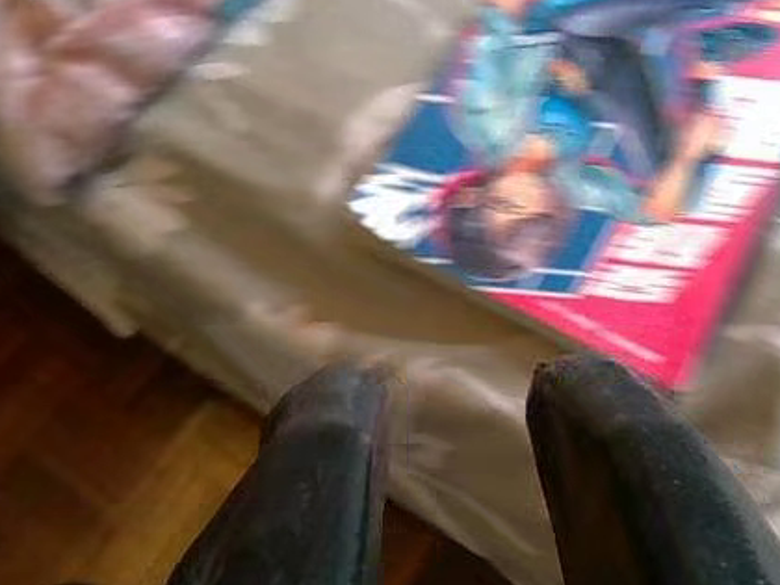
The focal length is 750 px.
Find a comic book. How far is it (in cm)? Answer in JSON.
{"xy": [621, 134], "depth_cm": 31.0}
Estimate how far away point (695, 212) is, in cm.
30.3
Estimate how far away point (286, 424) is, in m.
0.08
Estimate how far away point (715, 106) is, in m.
0.32
